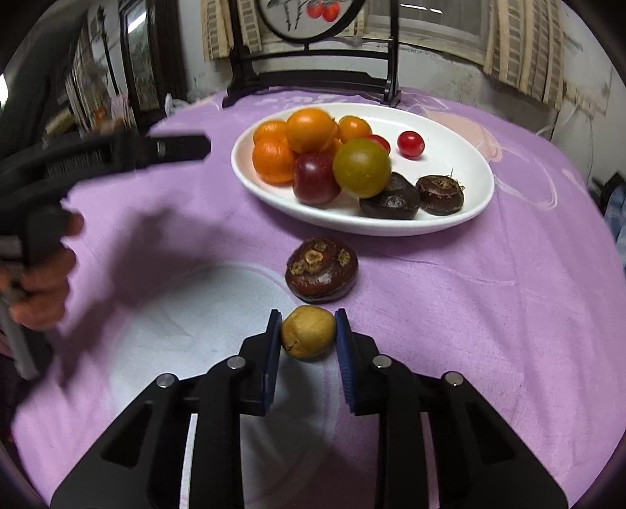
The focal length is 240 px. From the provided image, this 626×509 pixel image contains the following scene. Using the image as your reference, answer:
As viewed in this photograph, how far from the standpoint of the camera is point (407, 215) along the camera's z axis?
14.4 cm

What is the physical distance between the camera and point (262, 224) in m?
0.179

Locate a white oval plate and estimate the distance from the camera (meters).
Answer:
[462, 156], 0.203 meters

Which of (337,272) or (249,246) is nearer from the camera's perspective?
(337,272)

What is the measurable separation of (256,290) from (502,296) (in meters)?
0.166

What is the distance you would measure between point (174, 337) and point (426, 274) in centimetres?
16.4

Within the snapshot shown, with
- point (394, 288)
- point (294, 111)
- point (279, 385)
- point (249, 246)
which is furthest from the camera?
point (294, 111)

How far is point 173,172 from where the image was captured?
0.249 metres

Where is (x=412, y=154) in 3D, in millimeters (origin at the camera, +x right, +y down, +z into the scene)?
(106, -105, 218)

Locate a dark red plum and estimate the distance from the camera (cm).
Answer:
(315,178), 15.4 cm

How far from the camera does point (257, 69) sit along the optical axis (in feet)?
3.047

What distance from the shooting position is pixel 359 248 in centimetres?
16.1

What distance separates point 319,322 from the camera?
0.108 m

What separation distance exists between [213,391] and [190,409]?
0.015 m

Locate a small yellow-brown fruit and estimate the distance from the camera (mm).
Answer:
(308, 331), 104 mm

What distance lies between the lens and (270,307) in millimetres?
137

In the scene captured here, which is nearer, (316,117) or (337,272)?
(337,272)

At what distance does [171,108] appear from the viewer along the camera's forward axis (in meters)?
0.873

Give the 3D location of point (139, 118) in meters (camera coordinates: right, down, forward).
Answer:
(-1.251, -1.003, 1.214)

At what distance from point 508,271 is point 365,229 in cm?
12.1

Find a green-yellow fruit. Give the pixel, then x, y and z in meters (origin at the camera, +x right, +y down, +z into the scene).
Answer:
(362, 167), at (0.030, -0.051, 0.129)
